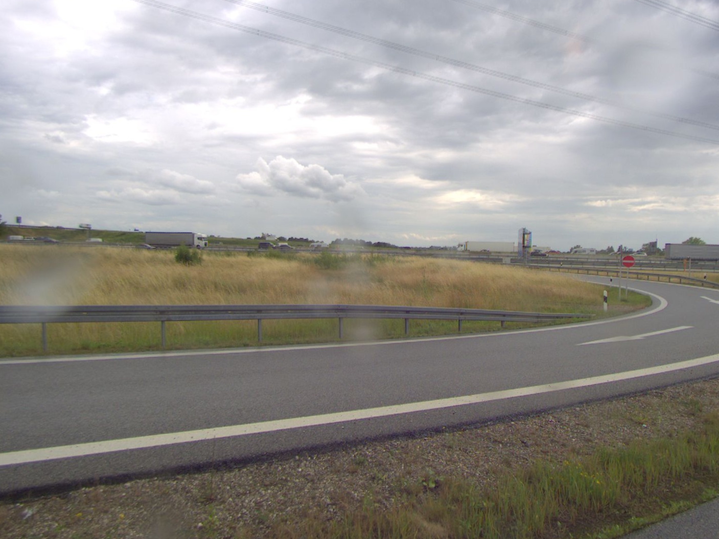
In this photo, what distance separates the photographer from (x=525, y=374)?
23.0 feet

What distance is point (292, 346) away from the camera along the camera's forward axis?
390 inches

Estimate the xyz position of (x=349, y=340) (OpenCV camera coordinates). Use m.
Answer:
(-0.19, 1.47, 10.86)

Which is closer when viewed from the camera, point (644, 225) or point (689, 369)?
point (689, 369)

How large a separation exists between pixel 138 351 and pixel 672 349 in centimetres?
1024

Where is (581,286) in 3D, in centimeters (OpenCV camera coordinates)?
(1445, 108, 3223)

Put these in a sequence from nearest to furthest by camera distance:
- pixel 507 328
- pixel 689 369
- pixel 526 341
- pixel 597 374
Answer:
1. pixel 597 374
2. pixel 689 369
3. pixel 526 341
4. pixel 507 328

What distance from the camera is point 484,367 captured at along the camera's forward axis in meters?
7.47

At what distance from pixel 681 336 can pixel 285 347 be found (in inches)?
366

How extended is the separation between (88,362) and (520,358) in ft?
25.6

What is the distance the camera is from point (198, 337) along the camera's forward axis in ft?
35.1

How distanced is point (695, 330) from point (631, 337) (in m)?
2.96

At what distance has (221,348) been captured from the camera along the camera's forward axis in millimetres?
9430

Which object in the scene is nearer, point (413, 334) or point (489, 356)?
point (489, 356)

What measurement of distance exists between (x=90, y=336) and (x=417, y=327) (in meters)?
7.87

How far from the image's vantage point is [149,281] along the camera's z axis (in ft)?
66.4

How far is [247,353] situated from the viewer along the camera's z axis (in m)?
8.97

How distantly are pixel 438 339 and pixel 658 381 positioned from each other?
5.23m

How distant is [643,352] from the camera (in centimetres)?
916

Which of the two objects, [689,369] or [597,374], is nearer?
[597,374]

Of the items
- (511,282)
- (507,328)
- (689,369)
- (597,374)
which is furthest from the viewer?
(511,282)

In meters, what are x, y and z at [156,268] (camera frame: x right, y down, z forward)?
(-9.88, -0.03, 24.89)

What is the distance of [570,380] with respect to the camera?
21.8 ft
